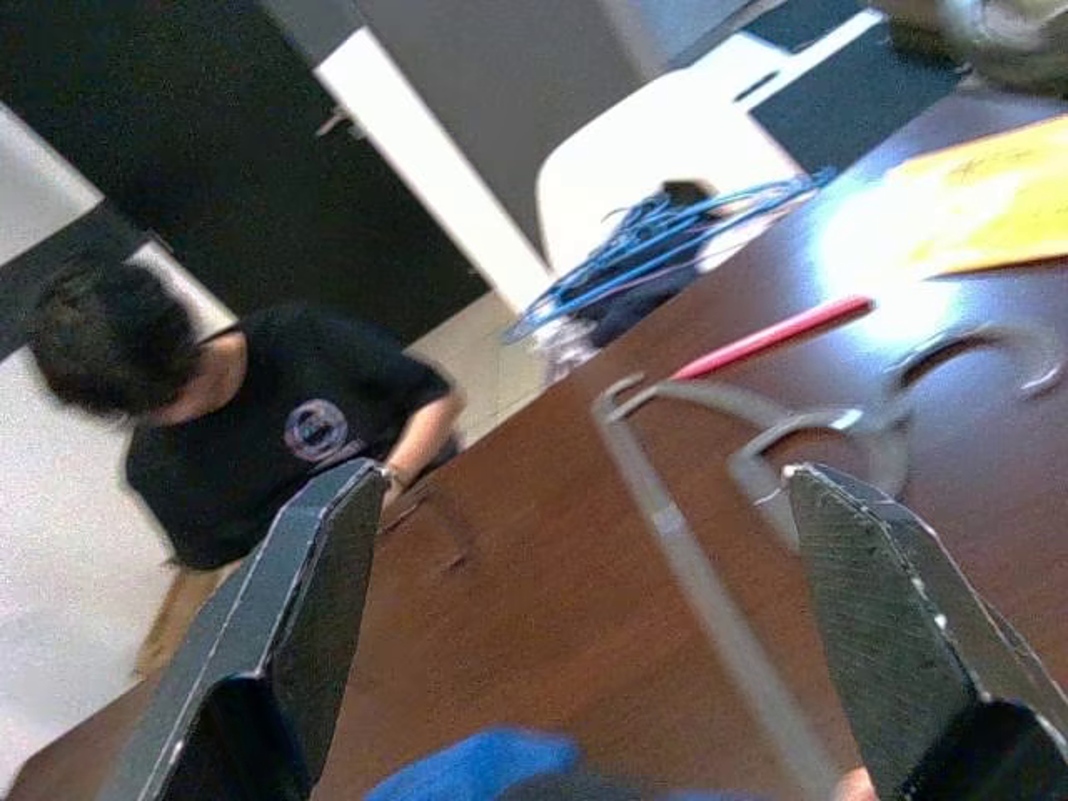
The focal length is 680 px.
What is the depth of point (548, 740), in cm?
32.5
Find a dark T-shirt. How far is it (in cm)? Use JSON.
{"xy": [331, 391], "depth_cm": 95.1}
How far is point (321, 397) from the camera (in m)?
0.947
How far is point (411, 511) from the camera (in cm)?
55.5
